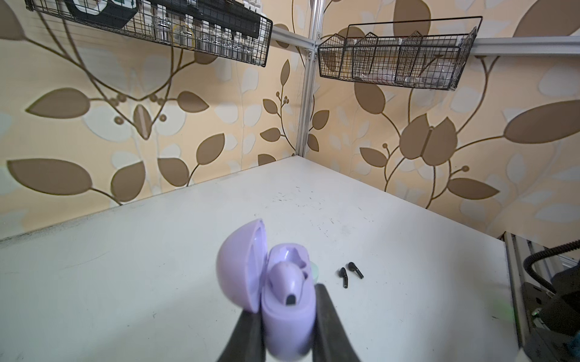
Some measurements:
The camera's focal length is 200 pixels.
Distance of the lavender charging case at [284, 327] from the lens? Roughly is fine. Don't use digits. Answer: seven centimetres
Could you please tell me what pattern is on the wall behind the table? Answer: Brown leaves on curling stems
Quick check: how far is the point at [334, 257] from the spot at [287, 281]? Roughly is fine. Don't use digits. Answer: thirty-six centimetres
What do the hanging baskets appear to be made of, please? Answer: Black metal wire
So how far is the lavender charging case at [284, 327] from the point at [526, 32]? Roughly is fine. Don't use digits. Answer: seventy-five centimetres
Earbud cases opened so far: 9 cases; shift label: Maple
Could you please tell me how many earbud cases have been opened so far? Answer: So far, 9 cases have been opened.
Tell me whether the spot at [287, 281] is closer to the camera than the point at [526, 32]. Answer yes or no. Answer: yes
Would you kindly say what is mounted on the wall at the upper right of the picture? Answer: It is a dark wire basket.
